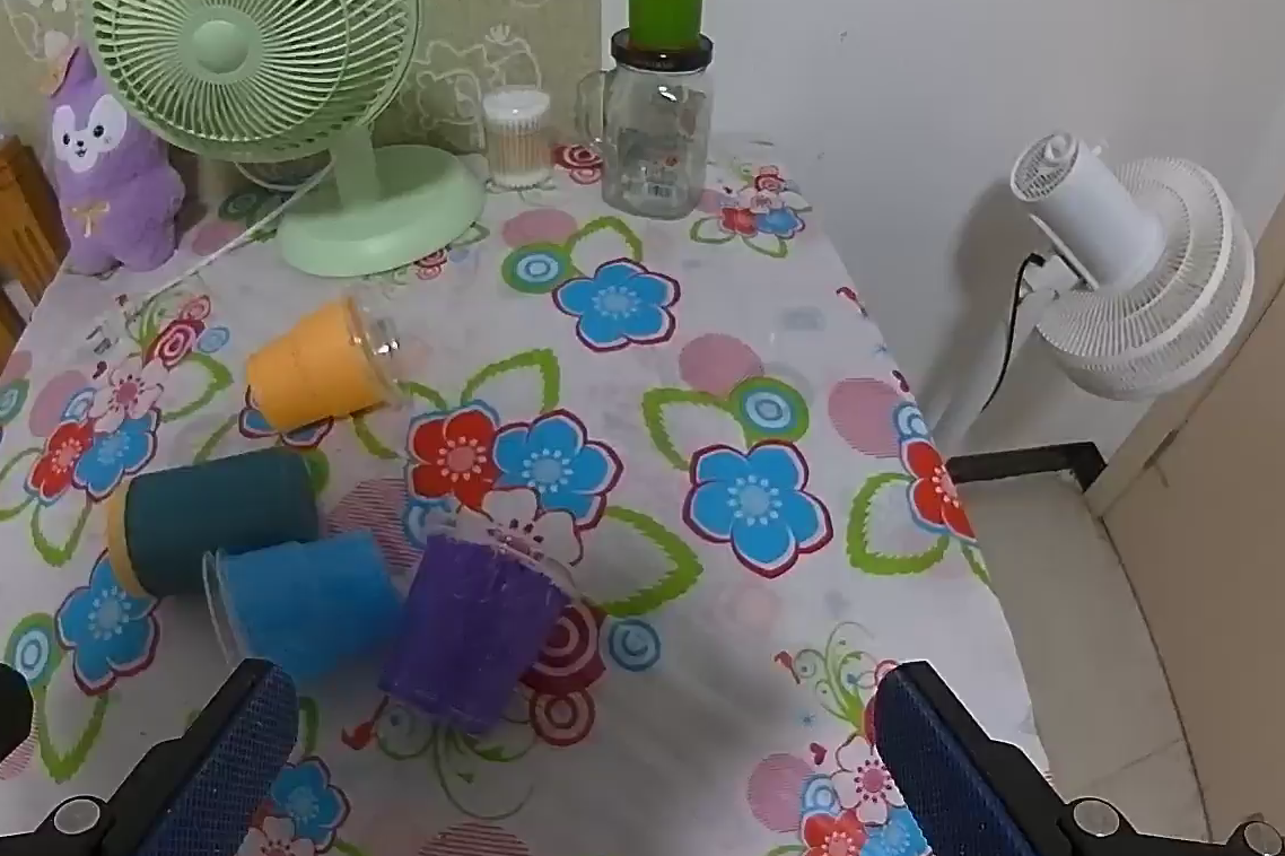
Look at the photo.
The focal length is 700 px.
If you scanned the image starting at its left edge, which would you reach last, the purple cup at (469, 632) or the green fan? the purple cup
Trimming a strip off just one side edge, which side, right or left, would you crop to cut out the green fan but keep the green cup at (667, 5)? left
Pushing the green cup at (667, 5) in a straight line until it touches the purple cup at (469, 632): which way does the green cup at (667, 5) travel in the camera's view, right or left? left
